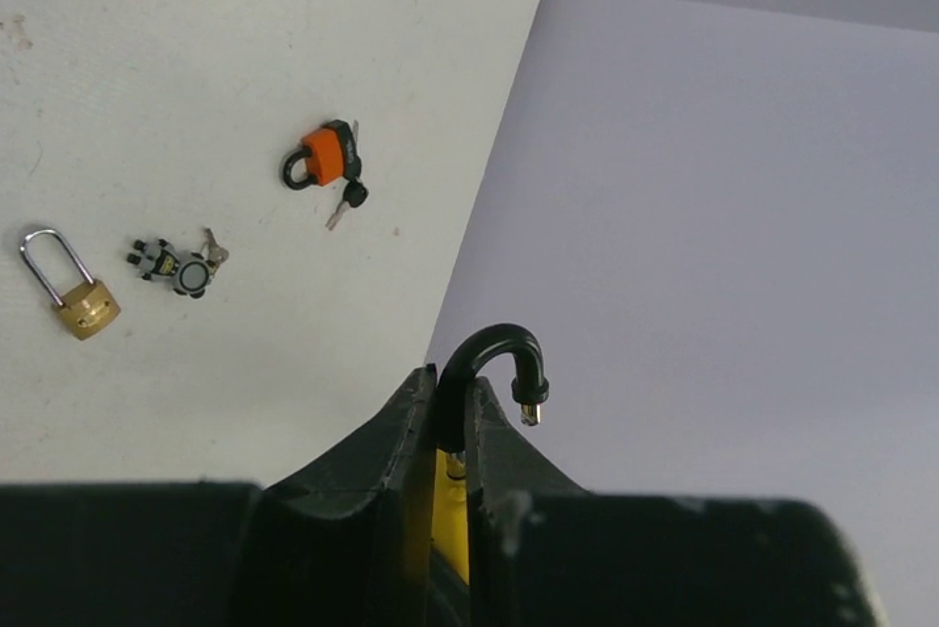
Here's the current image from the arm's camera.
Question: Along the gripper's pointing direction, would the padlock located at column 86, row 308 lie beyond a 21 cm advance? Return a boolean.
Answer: False

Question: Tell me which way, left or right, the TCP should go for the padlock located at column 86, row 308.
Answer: left

